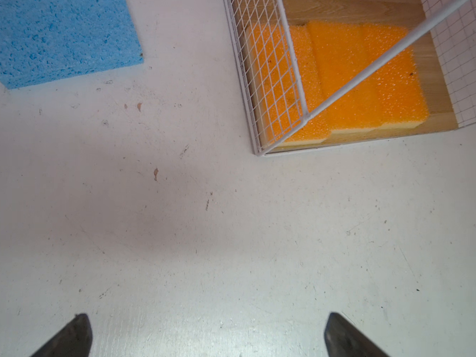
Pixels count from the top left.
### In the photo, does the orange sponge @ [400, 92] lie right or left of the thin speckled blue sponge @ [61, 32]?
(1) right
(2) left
(1)

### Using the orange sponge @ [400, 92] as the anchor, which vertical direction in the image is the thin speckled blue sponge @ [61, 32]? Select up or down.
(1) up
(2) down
(1)

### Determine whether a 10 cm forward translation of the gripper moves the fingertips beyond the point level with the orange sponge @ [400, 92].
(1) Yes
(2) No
(2)

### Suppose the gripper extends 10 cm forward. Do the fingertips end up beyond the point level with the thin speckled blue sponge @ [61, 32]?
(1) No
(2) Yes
(1)

